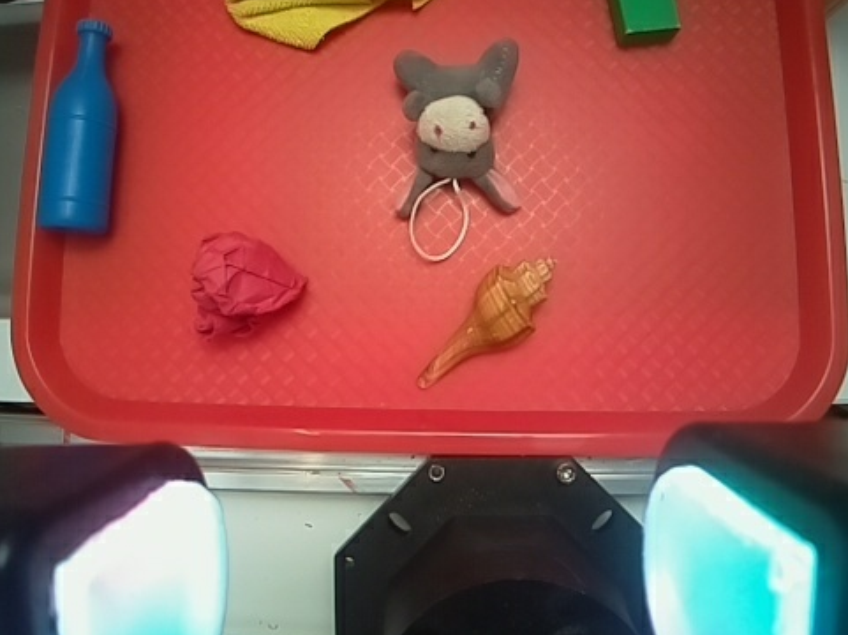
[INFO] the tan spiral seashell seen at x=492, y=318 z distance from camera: 0.265 m
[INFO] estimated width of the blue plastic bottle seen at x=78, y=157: 0.034 m
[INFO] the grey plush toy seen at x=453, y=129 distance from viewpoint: 0.265 m
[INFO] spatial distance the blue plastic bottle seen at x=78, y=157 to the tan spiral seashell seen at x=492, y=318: 0.218 m
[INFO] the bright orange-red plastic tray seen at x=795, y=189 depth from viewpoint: 0.292 m
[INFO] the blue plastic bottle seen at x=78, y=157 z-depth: 0.282 m
